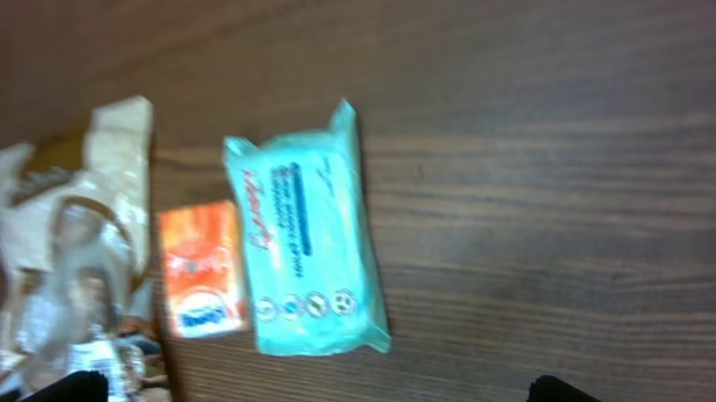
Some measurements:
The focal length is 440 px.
Operator: Along the approach direction, how far is the packet @ (297, 175) past the fingertips? Report lengths in cm.
Robot: 15.6 centimeters
Operator: How far would my fingertips travel in a straight line to get to the beige PanTree pouch? Report lengths in cm.
Robot: 25.9 centimeters
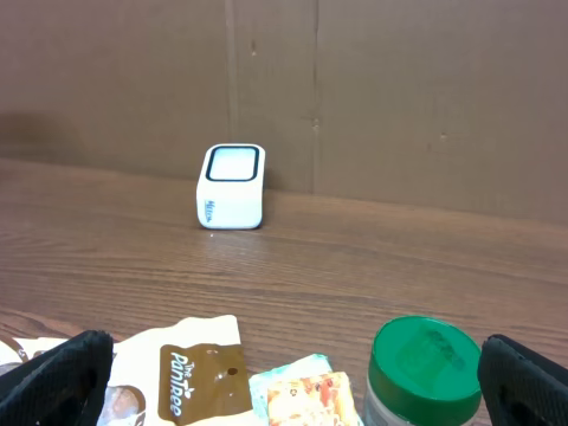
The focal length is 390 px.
Operator: Along the approach direction, how far is the packet @ (178, 380) past the fingertips? Report lengths in cm.
Robot: 12.9 centimeters
